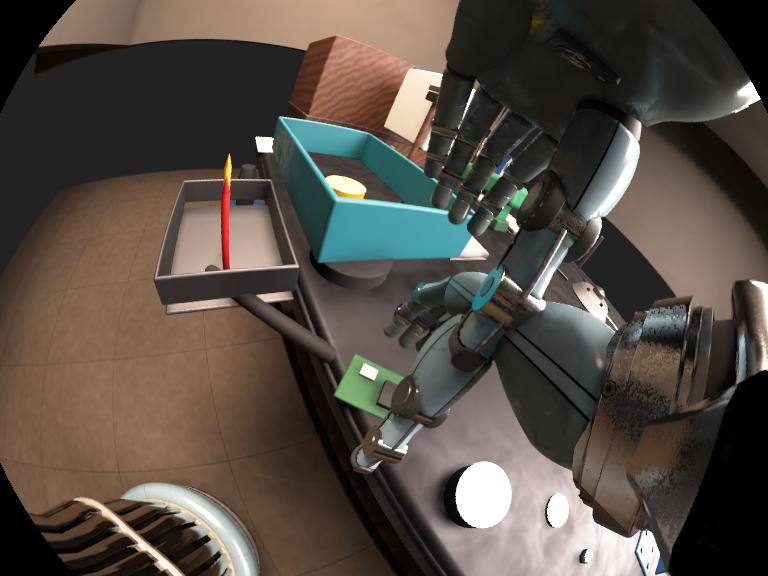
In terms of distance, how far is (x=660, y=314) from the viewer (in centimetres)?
3.2

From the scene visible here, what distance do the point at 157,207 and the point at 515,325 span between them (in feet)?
7.573

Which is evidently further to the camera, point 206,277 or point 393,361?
point 393,361

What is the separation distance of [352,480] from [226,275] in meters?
0.932

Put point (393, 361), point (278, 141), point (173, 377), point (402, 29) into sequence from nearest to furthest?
point (393, 361) < point (278, 141) < point (173, 377) < point (402, 29)

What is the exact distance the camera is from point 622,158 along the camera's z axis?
0.151 ft

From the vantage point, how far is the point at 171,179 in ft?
5.425

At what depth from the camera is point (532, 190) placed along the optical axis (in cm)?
7.3

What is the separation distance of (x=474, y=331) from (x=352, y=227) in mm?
262

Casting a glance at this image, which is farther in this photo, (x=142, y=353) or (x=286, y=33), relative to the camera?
(x=286, y=33)

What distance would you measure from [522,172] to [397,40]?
79.20 inches

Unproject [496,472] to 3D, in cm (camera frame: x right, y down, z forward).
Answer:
(12.1, 19.8, 20.4)

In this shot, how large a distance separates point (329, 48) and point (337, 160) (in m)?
0.540

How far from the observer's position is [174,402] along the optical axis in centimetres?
69.6

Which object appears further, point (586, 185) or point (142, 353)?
point (142, 353)

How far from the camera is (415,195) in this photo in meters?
0.573

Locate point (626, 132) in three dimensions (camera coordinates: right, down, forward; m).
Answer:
(0.076, -0.048, 0.042)

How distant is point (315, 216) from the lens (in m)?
0.323

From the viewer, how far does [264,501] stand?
0.602m

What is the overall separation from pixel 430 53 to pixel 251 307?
87.06 inches

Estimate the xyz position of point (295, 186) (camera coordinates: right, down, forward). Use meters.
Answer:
(-0.153, -0.175, 0.398)

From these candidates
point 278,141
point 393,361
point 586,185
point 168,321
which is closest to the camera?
point 586,185

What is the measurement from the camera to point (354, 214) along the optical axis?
301 mm
